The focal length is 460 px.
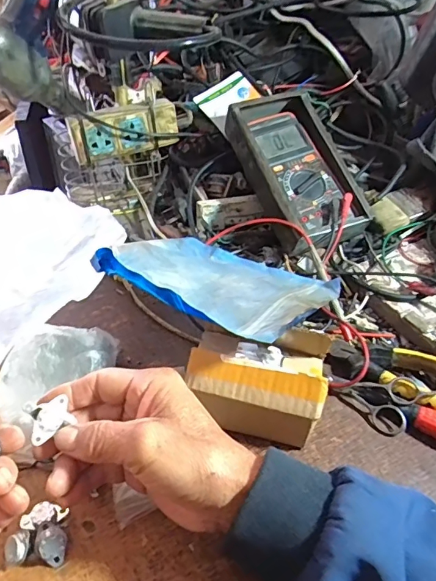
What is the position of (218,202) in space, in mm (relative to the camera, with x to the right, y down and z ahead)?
(1, -118, 609)

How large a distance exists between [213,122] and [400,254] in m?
0.312

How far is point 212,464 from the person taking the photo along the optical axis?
0.873ft

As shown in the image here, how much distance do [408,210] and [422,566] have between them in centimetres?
49.0

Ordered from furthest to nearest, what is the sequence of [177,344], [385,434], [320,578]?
[177,344] → [385,434] → [320,578]

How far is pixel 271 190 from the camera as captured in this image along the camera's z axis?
0.549 meters

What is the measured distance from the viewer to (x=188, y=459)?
26.5 cm

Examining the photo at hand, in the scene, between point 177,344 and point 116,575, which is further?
point 177,344

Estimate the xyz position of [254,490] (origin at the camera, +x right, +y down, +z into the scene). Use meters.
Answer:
(0.021, 0.115, 0.263)

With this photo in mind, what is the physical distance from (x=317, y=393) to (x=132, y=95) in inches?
19.57

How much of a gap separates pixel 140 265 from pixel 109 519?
8.51 inches

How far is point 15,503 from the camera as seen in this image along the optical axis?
10.03 inches

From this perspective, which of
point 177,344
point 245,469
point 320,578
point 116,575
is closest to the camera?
point 320,578

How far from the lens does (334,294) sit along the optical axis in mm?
433

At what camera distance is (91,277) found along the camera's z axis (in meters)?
0.450

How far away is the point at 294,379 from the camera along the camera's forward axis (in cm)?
35.1

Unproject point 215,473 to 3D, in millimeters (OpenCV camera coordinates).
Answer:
(-1, 106, 264)

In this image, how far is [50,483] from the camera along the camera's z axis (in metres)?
0.281

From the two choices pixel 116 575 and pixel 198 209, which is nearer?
pixel 116 575

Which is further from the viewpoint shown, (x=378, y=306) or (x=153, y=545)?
(x=378, y=306)

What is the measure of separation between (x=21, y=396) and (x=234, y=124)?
1.359 feet

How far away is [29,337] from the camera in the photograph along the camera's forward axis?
1.364 ft

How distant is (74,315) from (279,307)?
0.234 metres
